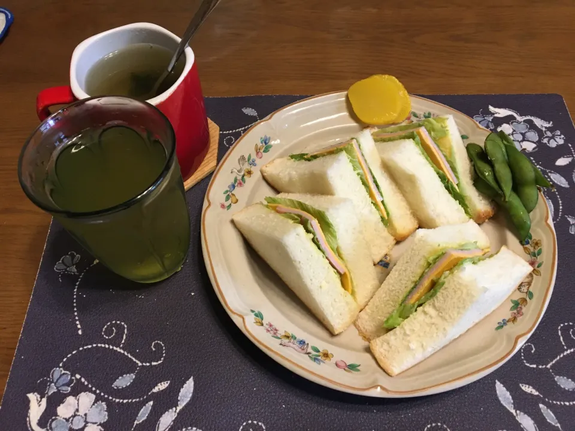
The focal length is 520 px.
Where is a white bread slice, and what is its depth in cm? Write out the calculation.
Location: (451, 310)
Opposite edges: (380, 364), (520, 258)
Size in pixels = √((520 − 380)² + (364 − 258)²) = 176 px
Physical size ≈ 11.9 cm
Depth = focal length × physical size ÷ size in pixels = 520 × 11.9 ÷ 176 = 35.2 cm
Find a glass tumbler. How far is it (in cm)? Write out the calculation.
Location: (111, 184)
Opposite edges: (59, 111), (176, 270)
Size in pixels = √((176 − 59)² + (270 − 111)²) = 197 px
Physical size ≈ 12.8 cm
Depth = focal length × physical size ÷ size in pixels = 520 × 12.8 ÷ 197 = 33.8 cm
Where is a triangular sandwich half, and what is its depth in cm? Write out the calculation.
Location: (302, 258)
Opposite edges: (257, 203), (353, 321)
Size in pixels = √((353 − 257)² + (321 − 203)²) = 152 px
Physical size ≈ 10.8 cm
Depth = focal length × physical size ÷ size in pixels = 520 × 10.8 ÷ 152 = 36.9 cm
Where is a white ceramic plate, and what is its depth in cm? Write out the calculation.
Location: (297, 322)
Opposite edges: (206, 193), (517, 348)
Size in pixels = √((517 − 206)² + (348 − 193)²) = 347 px
Physical size ≈ 24.6 cm
Depth = focal length × physical size ÷ size in pixels = 520 × 24.6 ÷ 347 = 36.9 cm
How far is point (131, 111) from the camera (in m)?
0.336
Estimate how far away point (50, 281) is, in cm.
39.1
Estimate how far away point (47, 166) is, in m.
0.331
